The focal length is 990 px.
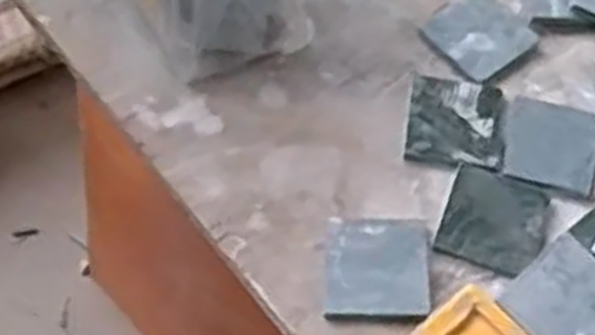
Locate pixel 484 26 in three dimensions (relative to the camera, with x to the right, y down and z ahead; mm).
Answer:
(101, -76, 524)

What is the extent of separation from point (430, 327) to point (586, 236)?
0.09 metres

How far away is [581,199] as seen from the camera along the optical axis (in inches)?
18.94

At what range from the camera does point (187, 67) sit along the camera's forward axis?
50.4 centimetres

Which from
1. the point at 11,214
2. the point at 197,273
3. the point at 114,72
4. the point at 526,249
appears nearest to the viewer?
the point at 526,249

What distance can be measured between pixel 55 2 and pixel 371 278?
22.1 centimetres

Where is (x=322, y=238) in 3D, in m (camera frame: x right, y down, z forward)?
(0.012, 0.033, 0.467)

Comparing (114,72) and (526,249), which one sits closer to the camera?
(526,249)

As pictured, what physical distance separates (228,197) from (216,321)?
288 mm

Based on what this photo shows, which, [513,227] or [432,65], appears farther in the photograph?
[432,65]

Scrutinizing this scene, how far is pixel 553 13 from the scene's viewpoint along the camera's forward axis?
529 mm

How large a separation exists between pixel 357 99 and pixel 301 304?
0.12 m

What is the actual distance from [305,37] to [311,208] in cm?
10.1

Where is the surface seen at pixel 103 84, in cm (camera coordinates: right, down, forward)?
(-9.6, -4.2, 50.6)

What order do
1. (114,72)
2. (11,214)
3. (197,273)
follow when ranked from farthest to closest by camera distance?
(11,214), (197,273), (114,72)

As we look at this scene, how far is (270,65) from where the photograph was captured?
519mm

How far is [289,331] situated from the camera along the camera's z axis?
1.482ft

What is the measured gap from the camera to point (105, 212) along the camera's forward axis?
2.736 feet

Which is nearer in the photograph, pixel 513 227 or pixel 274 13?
pixel 513 227

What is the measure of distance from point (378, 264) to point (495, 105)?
4.33 inches

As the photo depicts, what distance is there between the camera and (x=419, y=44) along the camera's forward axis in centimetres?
52.5

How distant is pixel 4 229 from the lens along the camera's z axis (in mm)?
985

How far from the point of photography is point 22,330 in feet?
3.09
